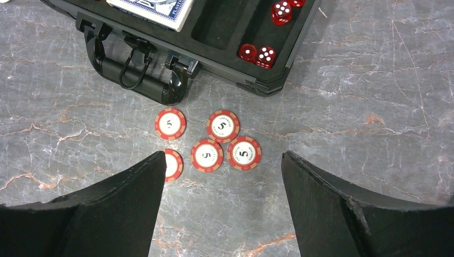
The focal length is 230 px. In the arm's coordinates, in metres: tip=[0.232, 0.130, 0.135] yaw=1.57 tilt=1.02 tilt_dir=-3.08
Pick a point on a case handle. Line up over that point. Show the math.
Case handle: at (166, 93)
Spot straight below the gripper: (236, 156)
Offset right in the image ≈ -0.080 m
Offset up in the image ≈ 0.074 m
Image right, in the arm's axes = (cos(yaw), sin(yaw)) = (cos(1.57), sin(1.57)) = (0.001, 1.000)
Image up, in the arm's axes = (-sin(yaw), cos(yaw)) = (-1.000, 0.001)
Move = offset right * image right + offset up * image up = -0.080 * (0.001, 1.000) + 0.074 * (-1.000, 0.001) = (-0.074, -0.080) m
Target = tip + move = (0.232, 0.130) + (-0.074, -0.080) = (0.158, 0.050) m
Length of the move = sqrt((-0.074)^2 + (-0.080)^2) = 0.109 m
Lined up to begin with (within 0.02 m)? 0.109 >= 0.02, so no
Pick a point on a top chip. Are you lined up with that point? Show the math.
Top chip: at (171, 120)
Spot straight below the gripper: (236, 156)
Offset right in the image ≈ -0.081 m
Offset up in the image ≈ 0.046 m
Image right, in the arm's axes = (cos(yaw), sin(yaw)) = (cos(1.57), sin(1.57)) = (0.001, 1.000)
Image up, in the arm's axes = (-sin(yaw), cos(yaw)) = (-1.000, 0.001)
Move = offset right * image right + offset up * image up = -0.081 * (0.001, 1.000) + 0.046 * (-1.000, 0.001) = (-0.046, -0.081) m
Target = tip + move = (0.232, 0.130) + (-0.046, -0.081) = (0.186, 0.049) m
Length of the move = sqrt((-0.046)^2 + (-0.081)^2) = 0.093 m
Lined up (within 0.02 m)? 0.093 >= 0.02, so no
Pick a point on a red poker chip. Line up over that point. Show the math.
Red poker chip: at (243, 149)
Spot straight below the gripper: (236, 156)
Offset right in the image ≈ 0.007 m
Offset up in the image ≈ 0.009 m
Image right, in the arm's axes = (cos(yaw), sin(yaw)) = (cos(1.57), sin(1.57)) = (0.001, 1.000)
Image up, in the arm's axes = (-sin(yaw), cos(yaw)) = (-1.000, 0.001)
Move = offset right * image right + offset up * image up = 0.007 * (0.001, 1.000) + 0.009 * (-1.000, 0.001) = (-0.009, 0.007) m
Target = tip + move = (0.232, 0.130) + (-0.009, 0.007) = (0.223, 0.137) m
Length of the move = sqrt((-0.009)^2 + 0.007^2) = 0.011 m
Lined up to begin with (within 0.02 m)? 0.011 < 0.02, so yes
